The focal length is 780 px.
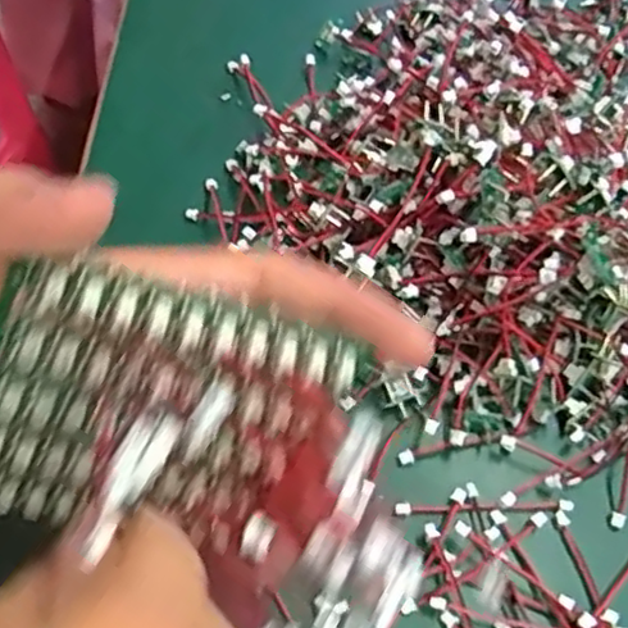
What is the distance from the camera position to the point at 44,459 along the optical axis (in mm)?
190

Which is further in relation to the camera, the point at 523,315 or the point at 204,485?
the point at 523,315

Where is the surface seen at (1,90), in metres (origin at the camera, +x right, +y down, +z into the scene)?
(-0.401, -0.288, 0.960)

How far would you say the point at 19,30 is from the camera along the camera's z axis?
1.09 meters

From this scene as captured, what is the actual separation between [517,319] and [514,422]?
37mm

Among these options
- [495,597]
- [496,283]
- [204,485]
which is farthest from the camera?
[496,283]

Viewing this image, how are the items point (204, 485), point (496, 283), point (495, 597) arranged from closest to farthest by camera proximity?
1. point (204, 485)
2. point (495, 597)
3. point (496, 283)

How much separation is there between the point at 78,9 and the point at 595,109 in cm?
91.6

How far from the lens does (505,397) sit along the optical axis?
0.926ft

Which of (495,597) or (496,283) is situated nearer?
(495,597)

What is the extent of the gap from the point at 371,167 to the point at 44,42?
0.95 m

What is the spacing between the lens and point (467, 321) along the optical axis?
0.29 m

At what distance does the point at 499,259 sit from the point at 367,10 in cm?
17.1

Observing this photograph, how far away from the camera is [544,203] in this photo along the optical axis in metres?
0.28

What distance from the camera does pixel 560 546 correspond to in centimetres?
26.3

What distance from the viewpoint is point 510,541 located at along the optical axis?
263 millimetres

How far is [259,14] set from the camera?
1.306 feet

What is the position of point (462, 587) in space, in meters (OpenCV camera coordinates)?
(0.045, 0.085, 0.252)

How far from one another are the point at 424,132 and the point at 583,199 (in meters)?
0.06

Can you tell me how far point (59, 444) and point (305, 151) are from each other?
0.18 meters

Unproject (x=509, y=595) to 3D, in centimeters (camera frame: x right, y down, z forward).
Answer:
(6.0, 8.7, 25.3)

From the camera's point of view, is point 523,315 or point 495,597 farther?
point 523,315

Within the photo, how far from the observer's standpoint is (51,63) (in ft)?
3.61
